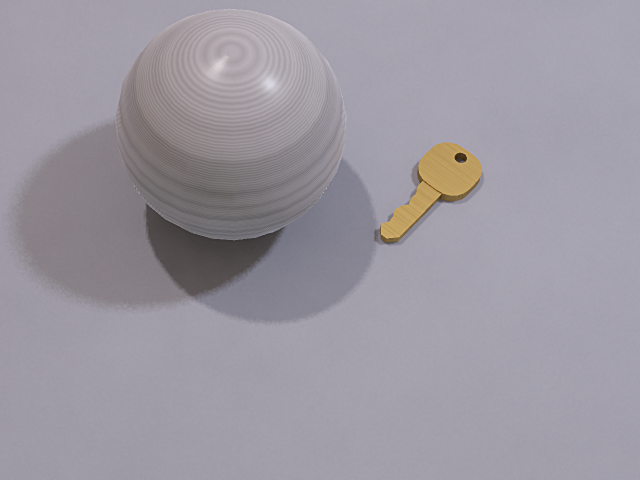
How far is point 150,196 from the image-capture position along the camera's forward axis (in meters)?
0.371

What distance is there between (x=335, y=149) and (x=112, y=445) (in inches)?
4.07

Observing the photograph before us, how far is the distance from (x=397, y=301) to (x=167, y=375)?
0.072 m

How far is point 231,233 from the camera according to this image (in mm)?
373

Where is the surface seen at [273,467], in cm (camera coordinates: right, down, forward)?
(-1.3, 6.3, 36.6)

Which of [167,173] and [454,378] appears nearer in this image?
[167,173]

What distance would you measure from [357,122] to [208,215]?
8.3cm

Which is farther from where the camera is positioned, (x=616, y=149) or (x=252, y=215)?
(x=616, y=149)

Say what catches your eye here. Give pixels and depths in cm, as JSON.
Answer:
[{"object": "ball", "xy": [230, 124], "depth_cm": 35.1}]

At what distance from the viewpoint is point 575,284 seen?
1.316ft

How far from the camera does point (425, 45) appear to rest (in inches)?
17.56

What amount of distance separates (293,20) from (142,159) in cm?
10.9

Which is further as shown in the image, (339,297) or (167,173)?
(339,297)

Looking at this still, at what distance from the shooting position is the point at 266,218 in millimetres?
368

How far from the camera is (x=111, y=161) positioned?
415 millimetres

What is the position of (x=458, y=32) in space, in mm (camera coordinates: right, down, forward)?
(47, -71, 450)

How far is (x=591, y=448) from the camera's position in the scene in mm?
374

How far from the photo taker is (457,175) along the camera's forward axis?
0.415m
